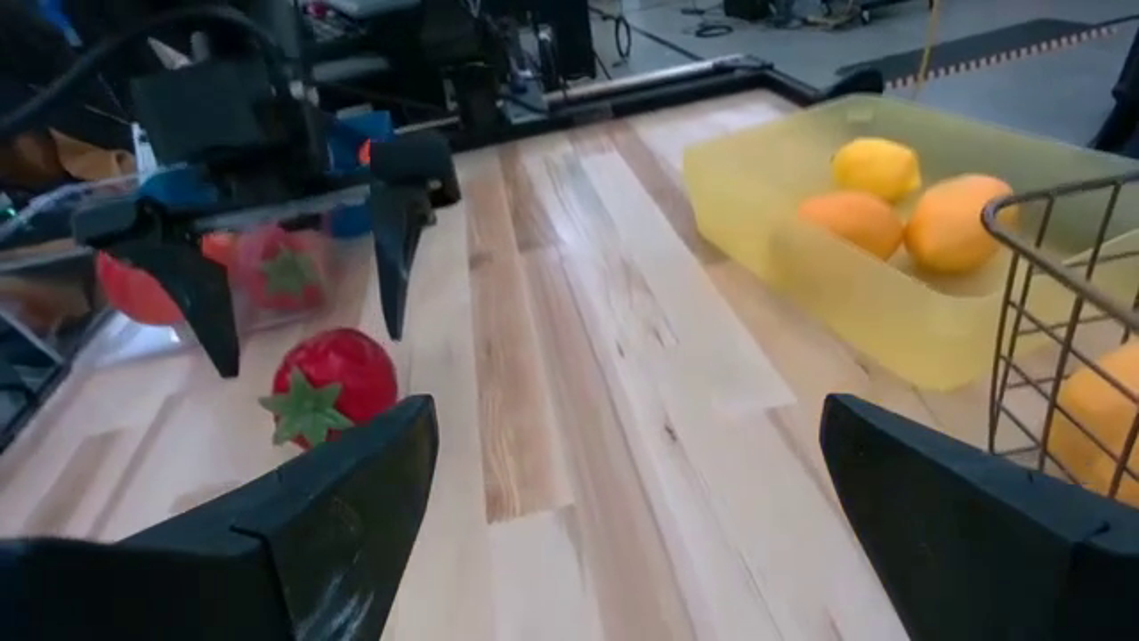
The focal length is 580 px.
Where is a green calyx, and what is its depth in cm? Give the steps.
Pixel: (306, 412)
Opposite edges: (278, 416), (341, 392)
Apparent size = √((341 - 278)² + (416 - 392)²) = 67 px
Actual size ≈ 3.4 cm
Distance from the camera = focal length × actual size / apparent size = 580 × 3.4 / 67 = 29.4 cm
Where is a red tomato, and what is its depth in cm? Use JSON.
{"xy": [139, 300], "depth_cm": 41.7}
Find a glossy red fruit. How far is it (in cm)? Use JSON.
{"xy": [333, 380], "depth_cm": 29.7}
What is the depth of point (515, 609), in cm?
24.4
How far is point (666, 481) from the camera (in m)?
0.284
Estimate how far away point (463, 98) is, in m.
0.705
